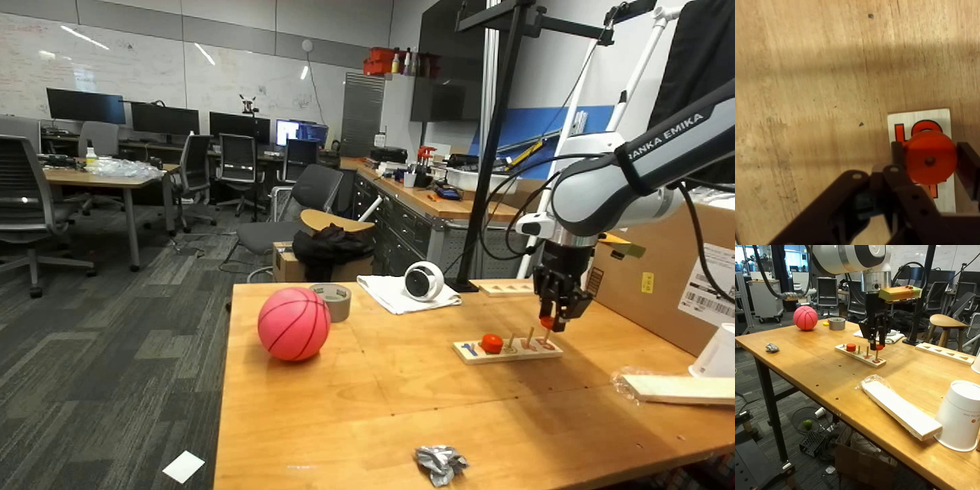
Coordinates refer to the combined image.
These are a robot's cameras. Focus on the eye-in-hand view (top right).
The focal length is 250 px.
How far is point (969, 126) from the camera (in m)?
0.223
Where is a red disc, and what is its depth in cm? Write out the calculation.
Location: (933, 151)
Opposite edges: (927, 130), (934, 185)
Apparent size = sqrt((934 - 927)^2 + (185 - 130)^2) = 55 px
Physical size: about 3.6 cm
Distance = focal length * physical size / apparent size = 250 * 3.6 / 55 = 16.4 cm
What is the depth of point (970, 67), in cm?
21.3
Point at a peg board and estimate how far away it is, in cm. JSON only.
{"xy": [946, 200], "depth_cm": 23.2}
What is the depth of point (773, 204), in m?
0.245
